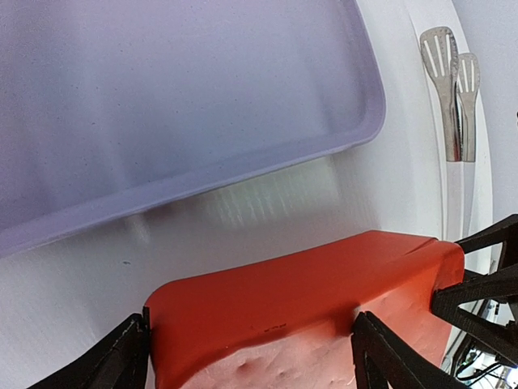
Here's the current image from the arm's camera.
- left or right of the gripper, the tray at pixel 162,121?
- Left
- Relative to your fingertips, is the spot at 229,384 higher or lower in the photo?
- Lower
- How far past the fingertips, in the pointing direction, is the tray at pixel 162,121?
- ~5.7 centimeters
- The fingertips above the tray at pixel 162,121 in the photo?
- No
